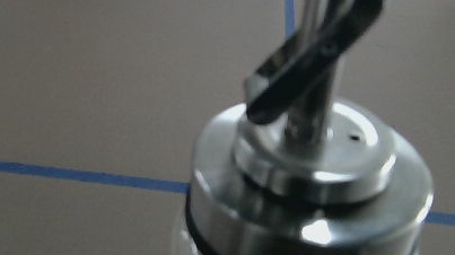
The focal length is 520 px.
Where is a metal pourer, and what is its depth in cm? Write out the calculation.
Position in the image: (308, 200)
Edge pixels: (245, 87), (432, 190)
Size in pixels = sqrt((432 - 245)^2 + (190 - 87)^2) = 213 px
Real size: about 4.9 cm
Distance = focal length * real size / size in pixels = 520 * 4.9 / 213 = 12.0 cm
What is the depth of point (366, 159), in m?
0.114
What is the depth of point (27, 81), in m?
0.437
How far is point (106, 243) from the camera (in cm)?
30.5
